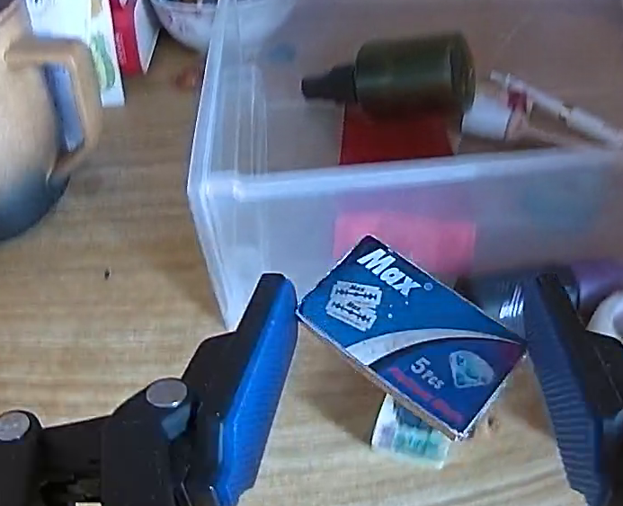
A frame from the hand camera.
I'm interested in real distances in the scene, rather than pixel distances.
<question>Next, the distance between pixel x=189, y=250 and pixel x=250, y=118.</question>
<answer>0.081 meters</answer>
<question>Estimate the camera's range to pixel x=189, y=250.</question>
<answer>0.245 meters</answer>
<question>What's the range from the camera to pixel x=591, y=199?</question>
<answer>0.182 meters</answer>
